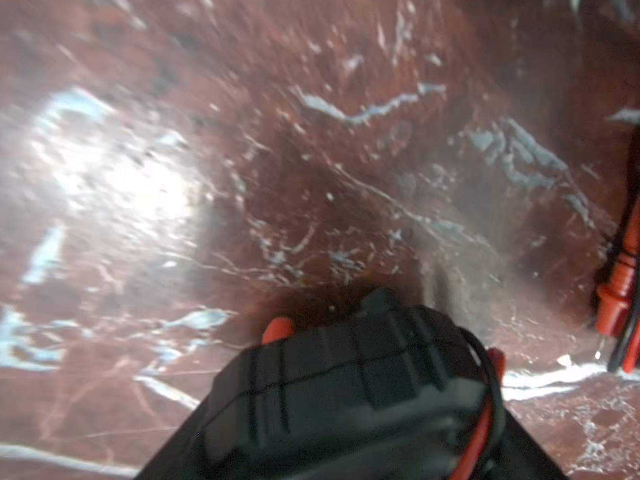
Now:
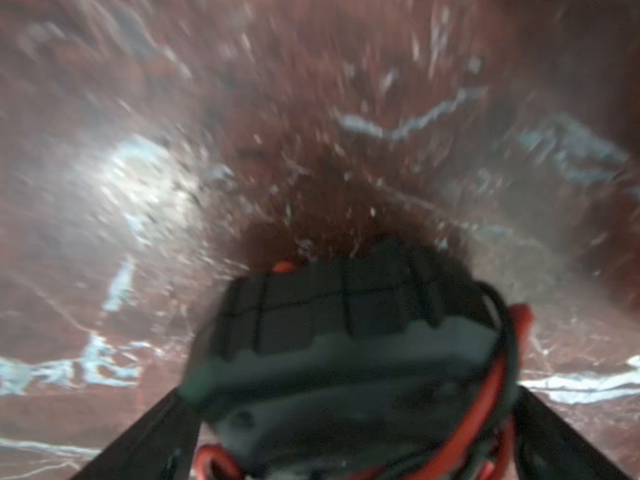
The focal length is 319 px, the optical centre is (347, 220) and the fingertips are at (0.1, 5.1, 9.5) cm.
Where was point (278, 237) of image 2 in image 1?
[230, 215]
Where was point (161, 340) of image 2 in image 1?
[91, 319]
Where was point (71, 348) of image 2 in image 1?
out of view
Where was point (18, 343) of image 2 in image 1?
out of view
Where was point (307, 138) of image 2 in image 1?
[267, 113]
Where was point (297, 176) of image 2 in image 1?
[254, 151]
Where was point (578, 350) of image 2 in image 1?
[515, 348]
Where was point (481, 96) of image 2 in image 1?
[440, 92]
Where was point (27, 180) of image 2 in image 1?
out of view
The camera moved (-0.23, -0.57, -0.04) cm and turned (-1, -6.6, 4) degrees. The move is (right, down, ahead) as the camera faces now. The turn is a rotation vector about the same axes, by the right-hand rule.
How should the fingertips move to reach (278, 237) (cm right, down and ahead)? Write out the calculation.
Match in image 1: (230, 215)
Lens distortion: small
Without the rotation = (230, 215) rotated by (1, 6.6, -4) degrees = (270, 216)
Shift in y = 216 - 237 = -21 px
Pixels from centre = 216 - 220 = -4 px
Depth = (focal length * move down - pixels from centre * move ahead) / shift = (319 * (-0.57) - (-4) * (-0.04)) / (-21) = (-181.83 - 0.16) / (-21) = -181.99 / (-21) = 8.7 cm
Right of the camera = (x - centre x) * depth / focal length = (278 - 347) * 8.7 / 319 = -1.9 cm
Down from the camera = (y - centre y) * depth / focal length = (237 - 220) * 8.7 / 319 = 0.5 cm
From the fingertips = (right, down, depth) - fingertips = (-1.9, 0.5, 8.7) - (0.1, 5.1, 9.5) = (-2.0, -4.6, -0.8) cm
If I closed now, would that point be between the fingertips? no
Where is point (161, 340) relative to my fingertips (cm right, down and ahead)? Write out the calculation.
Match in image 1: (91, 319)
Lens distortion: small, but non-square pixels can throw off triangulation
Estimated depth ~ 10.6 cm
Right of the camera ~ -6.2 cm
Down from the camera ~ 3.7 cm
From the fingertips = (right, down, depth) - fingertips = (-6.2, 3.7, 10.6) - (0.1, 5.1, 9.5) = (-6.3, -1.4, 1.1) cm
If I closed now, would that point be between the fingertips? no
